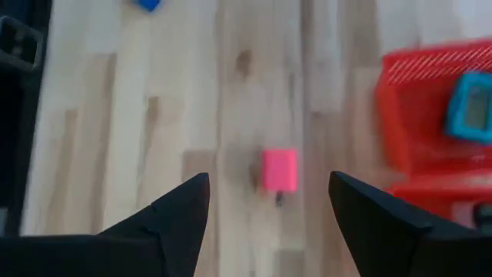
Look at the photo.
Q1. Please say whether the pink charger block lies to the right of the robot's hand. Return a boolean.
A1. true

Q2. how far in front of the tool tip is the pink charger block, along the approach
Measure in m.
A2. 0.113 metres

